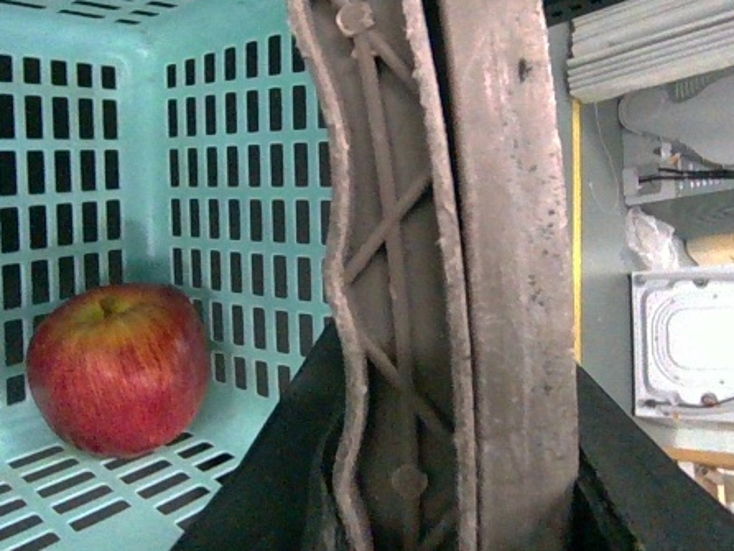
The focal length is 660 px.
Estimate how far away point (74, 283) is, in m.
0.330
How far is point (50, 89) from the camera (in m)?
0.321
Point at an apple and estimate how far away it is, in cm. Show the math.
Pixel: (117, 357)
Endpoints: (28, 370), (208, 370)
Apparent span = 208 - 28 = 180 px
Actual span ≈ 7.9 cm
Distance from the camera = focal length × actual span / apparent span = 660 × 7.9 / 180 = 29.0 cm
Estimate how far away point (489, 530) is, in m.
0.066
